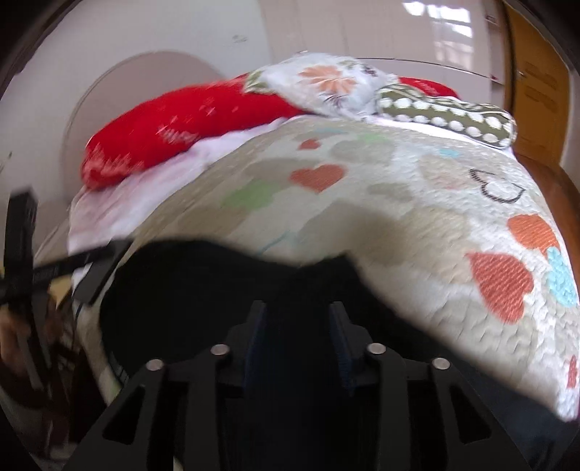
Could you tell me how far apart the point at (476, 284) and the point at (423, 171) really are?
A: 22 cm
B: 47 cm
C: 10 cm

A: 22 cm

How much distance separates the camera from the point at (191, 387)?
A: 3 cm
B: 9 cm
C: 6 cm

C: 6 cm

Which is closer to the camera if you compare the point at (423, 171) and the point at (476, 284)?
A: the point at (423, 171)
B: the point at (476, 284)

B: the point at (476, 284)

